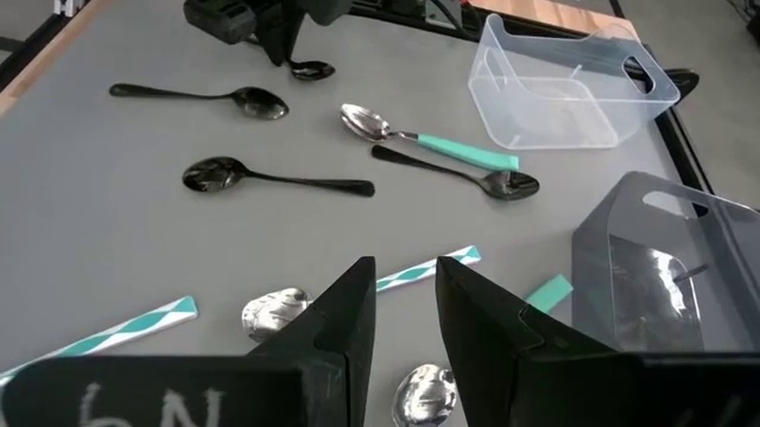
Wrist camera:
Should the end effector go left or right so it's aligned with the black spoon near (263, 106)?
left

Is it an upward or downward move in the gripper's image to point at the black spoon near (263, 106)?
up

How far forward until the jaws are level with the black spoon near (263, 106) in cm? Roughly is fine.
31

